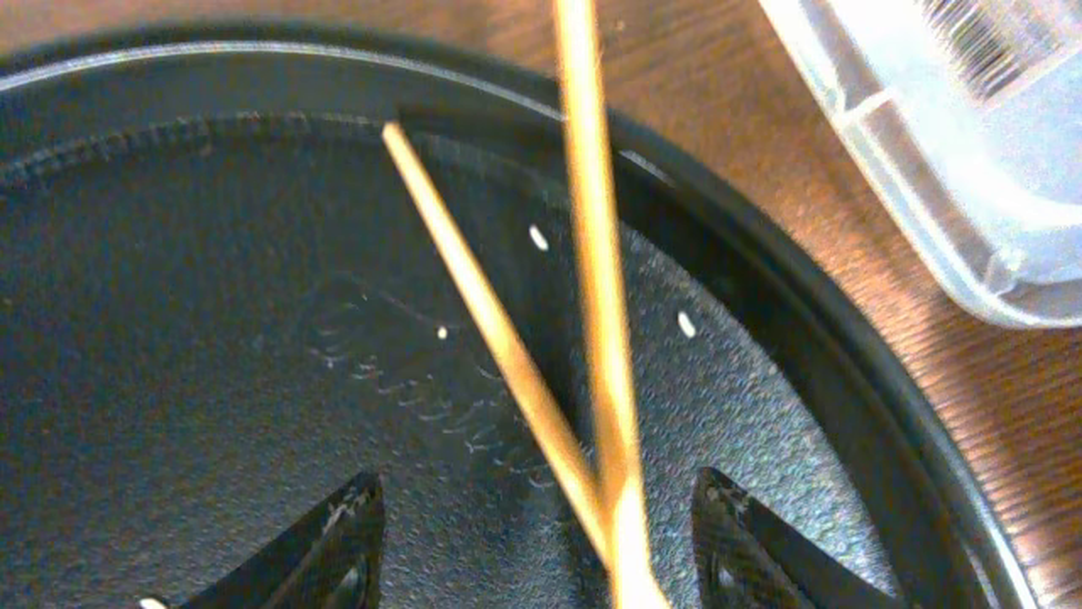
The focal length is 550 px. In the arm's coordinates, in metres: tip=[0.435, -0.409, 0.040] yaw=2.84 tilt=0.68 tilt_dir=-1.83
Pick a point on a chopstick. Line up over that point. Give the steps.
Chopstick: pixel (535, 400)
Spot straight below the gripper: (542, 480)
Error right in the picture ≈ -0.002 m
Error up in the picture ≈ 0.019 m
Picture right, in the arm's axes = (cos(yaw), sin(yaw)) = (cos(2.84), sin(2.84)) = (-0.955, 0.297)
Picture up, in the arm's axes = (-sin(yaw), cos(yaw)) = (-0.297, -0.955)
Move = error right × picture right + error up × picture up = -0.002 × (-0.955, 0.297) + 0.019 × (-0.297, -0.955) = (-0.004, -0.019) m
Target = tip + move = (0.435, -0.409) + (-0.004, -0.019) = (0.431, -0.428) m
Distance to move = √((-0.004)² + (-0.019)²) = 0.019 m
Lined up to begin with (within 0.02 m)? 0.019 < 0.02, so yes
